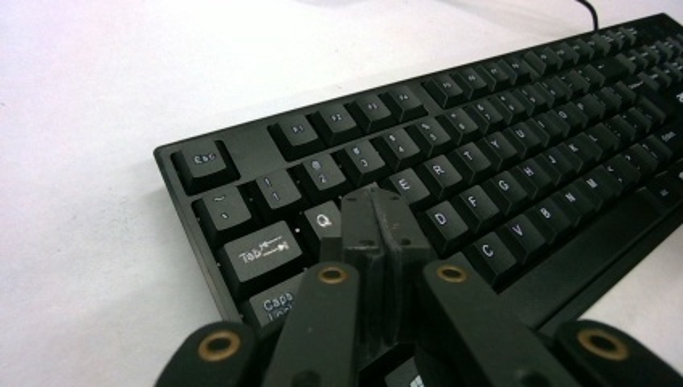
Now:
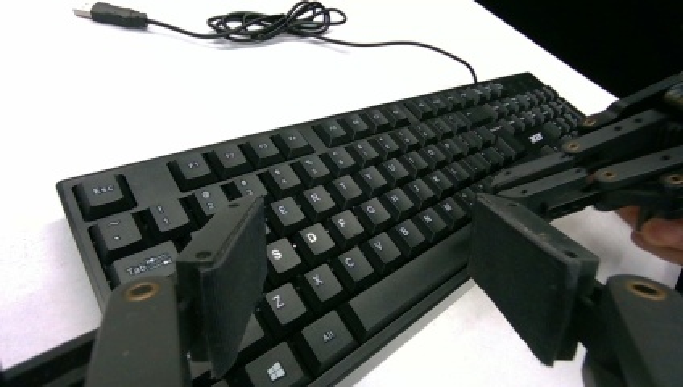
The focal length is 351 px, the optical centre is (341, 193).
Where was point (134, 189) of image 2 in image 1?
[235, 157]
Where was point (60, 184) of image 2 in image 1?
[157, 151]
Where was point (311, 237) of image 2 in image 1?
[440, 219]
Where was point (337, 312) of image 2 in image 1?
hidden
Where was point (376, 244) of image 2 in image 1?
[514, 228]
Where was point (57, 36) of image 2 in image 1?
out of view
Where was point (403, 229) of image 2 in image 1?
[544, 210]
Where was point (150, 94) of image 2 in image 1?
[234, 48]
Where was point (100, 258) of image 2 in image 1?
[208, 239]
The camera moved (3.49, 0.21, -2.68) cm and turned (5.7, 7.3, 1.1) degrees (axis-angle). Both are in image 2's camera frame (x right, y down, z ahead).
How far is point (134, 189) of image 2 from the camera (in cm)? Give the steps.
Match in image 1: (235, 157)
Lens distortion: small
Without the rotation = (235, 157) rotated by (-5.7, -7.3, -1.1) degrees = (184, 194)
Disparity in x = 184 − 134 = 50 px
Pixels from centre = 184 − 341 = -157 px
Depth = (focal length × move right − pixels from centre × move ahead) / disparity = (351 × 3.49 − (-157) × (-2.68)) / 50 = (1224.99 − 420.76) / 50 = 804.23 / 50 = 16.1 cm
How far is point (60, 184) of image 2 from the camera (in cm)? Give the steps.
Match in image 1: (157, 151)
Lens distortion: small
Without the rotation = (157, 151) rotated by (-5.7, -7.3, -1.1) degrees = (97, 188)
Disparity in x = 97 − 60 = 37 px
Pixels from centre = 97 − 341 = -244 px
Depth = (focal length × move right − pixels from centre × move ahead) / disparity = (351 × 3.49 − (-244) × (-2.68)) / 37 = (1224.99 − 653.92) / 37 = 571.07 / 37 = 15.4 cm
